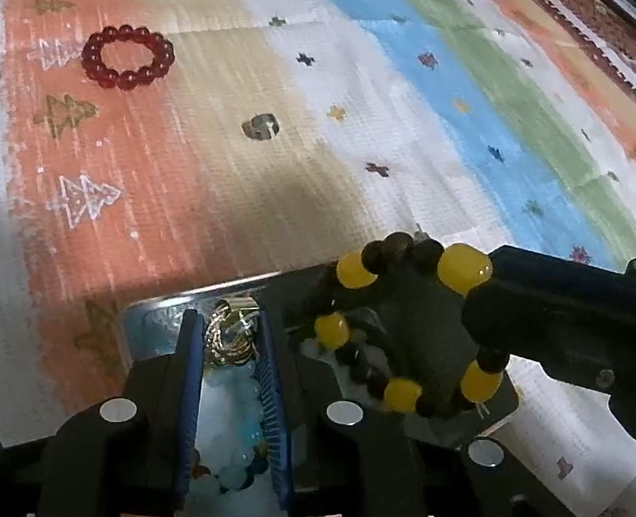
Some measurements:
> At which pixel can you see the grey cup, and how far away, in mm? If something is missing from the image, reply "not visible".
not visible
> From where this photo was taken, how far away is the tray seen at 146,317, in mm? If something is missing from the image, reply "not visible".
149
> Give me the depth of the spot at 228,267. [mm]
241
